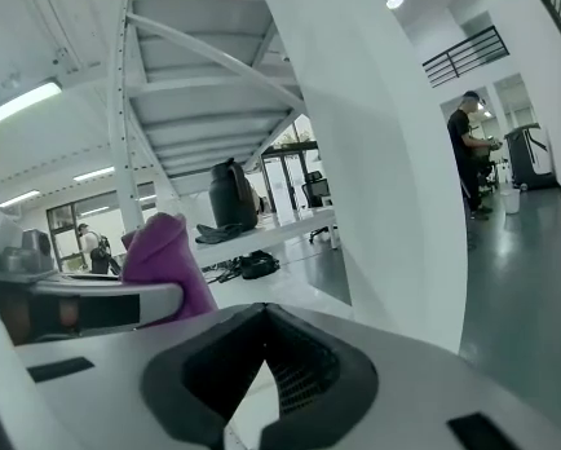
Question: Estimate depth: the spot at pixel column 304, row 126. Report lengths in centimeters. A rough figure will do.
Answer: 523cm

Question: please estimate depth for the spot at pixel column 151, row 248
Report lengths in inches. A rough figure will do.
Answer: 5in

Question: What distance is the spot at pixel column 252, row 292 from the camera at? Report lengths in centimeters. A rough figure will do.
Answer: 105cm

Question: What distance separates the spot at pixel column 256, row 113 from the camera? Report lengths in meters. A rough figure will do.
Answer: 0.66m

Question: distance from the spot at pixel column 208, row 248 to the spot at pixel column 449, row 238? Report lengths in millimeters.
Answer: 427mm

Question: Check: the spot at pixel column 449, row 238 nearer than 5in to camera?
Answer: no

